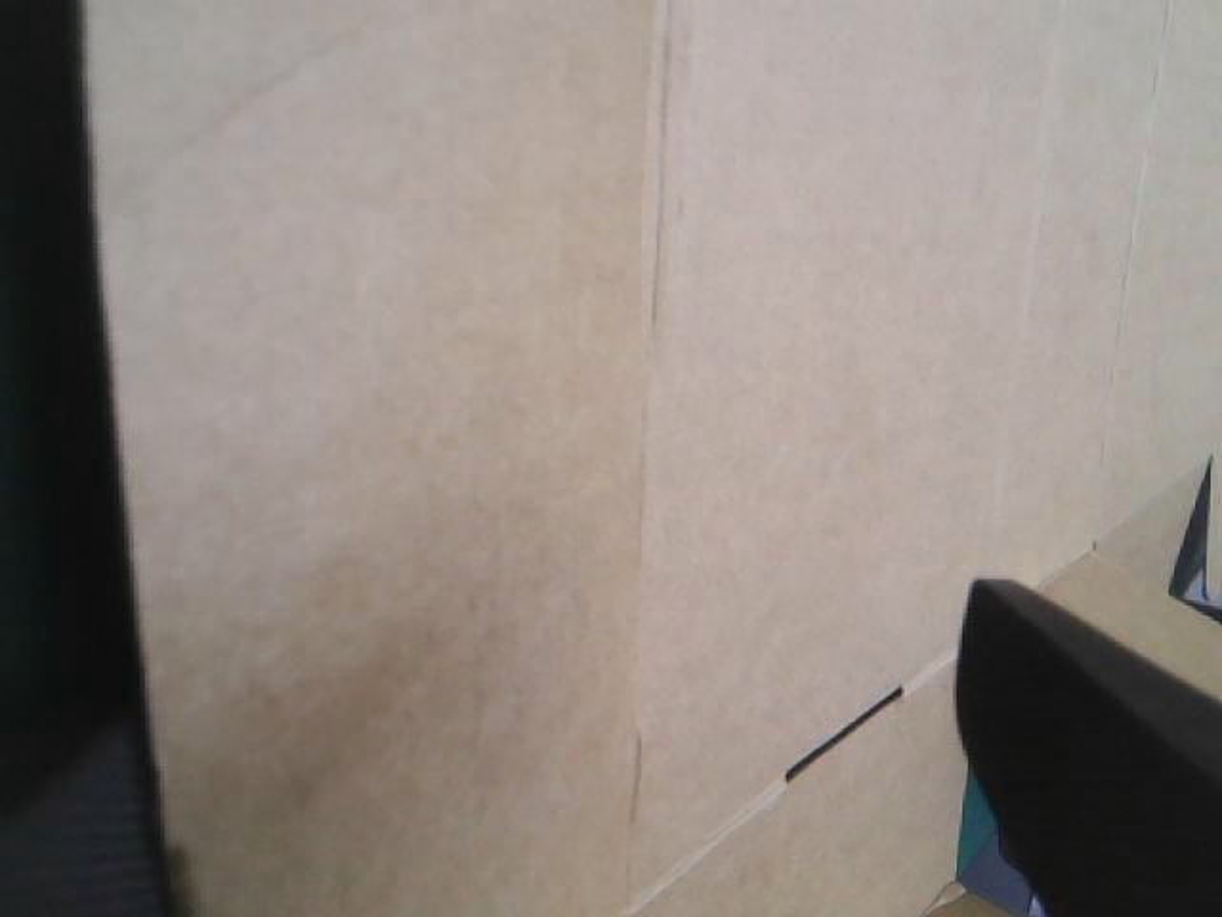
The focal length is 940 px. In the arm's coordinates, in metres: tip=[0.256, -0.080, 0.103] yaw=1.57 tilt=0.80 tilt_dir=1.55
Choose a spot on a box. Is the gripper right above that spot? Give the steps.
Box: at (480, 383)
Spot straight below the gripper: (445, 564)
Error right in the picture ≈ 0.011 m
Error up in the picture ≈ 0.026 m
Picture right, in the arm's axes = (cos(yaw), sin(yaw)) = (cos(1.57), sin(1.57)) = (0.001, 1.000)
Picture up, in the arm's axes = (-sin(yaw), cos(yaw)) = (-1.000, 0.001)
Move = error right × picture right + error up × picture up = 0.011 × (0.001, 1.000) + 0.026 × (-1.000, 0.001) = (-0.026, 0.011) m
New position = tip + move = (0.256, -0.080) + (-0.026, 0.011) = (0.230, -0.069) m
Distance to move = √((-0.026)² + 0.011²) = 0.028 m
Lined up (within 0.02 m)? 0.028 ≥ 0.02, so no
